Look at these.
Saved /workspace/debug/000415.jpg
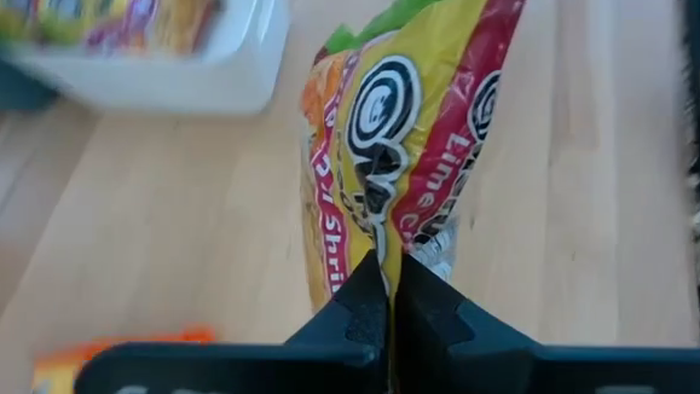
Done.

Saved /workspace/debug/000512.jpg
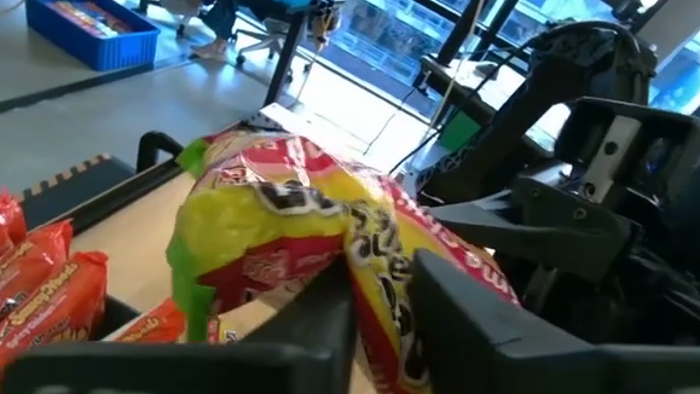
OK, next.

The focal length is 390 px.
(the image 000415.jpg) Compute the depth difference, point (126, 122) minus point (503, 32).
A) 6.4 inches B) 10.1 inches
B
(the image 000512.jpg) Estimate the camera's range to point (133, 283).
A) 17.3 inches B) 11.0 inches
A
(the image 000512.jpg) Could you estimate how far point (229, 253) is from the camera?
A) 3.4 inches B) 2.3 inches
A
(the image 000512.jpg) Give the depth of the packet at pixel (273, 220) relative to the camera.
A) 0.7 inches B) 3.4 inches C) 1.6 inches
B
